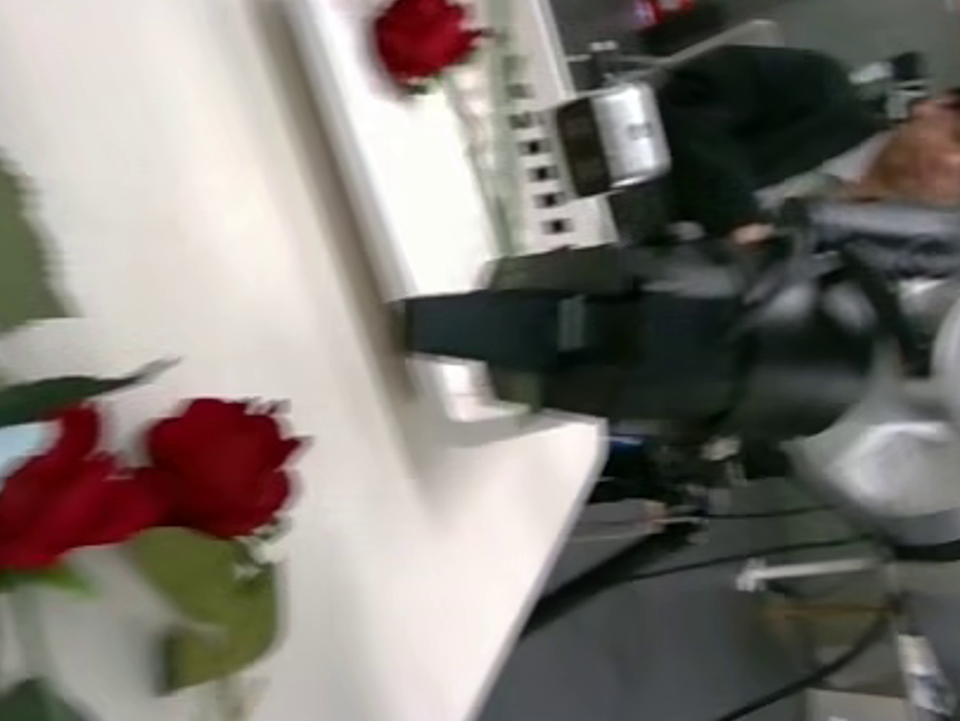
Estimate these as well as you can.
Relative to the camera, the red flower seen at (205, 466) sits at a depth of 16.3 inches.
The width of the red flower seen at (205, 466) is 2.7 inches.
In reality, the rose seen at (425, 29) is 3.0 inches wide.
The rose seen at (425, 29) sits 27.5 inches from the camera.
